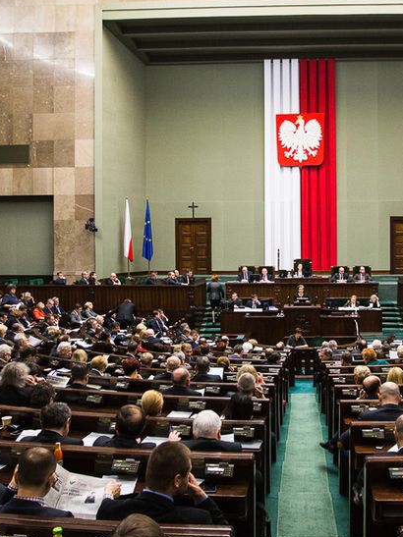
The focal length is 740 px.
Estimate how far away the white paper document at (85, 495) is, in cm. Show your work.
Edges: (55, 473), (111, 495)
Physical span ≈ 30.4 cm
Span in the image = √((111 − 55)² + (495 − 473)²) = 60 px
Distance from the camera = focal length × physical span ÷ span in the image = 740 × 30.4 ÷ 60 = 374.9 cm
